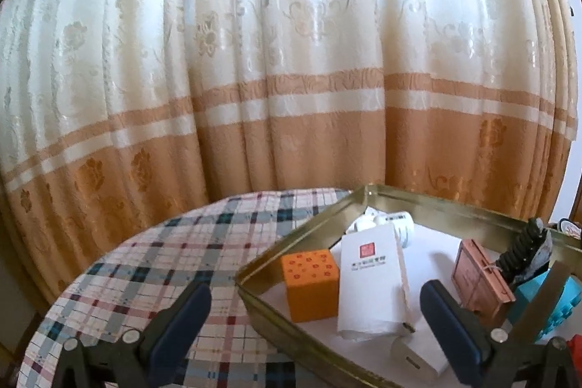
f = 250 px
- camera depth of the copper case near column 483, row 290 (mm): 144
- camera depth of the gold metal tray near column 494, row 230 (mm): 209
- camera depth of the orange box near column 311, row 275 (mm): 170
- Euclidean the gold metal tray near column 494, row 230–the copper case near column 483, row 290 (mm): 97
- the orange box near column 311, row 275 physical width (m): 0.036
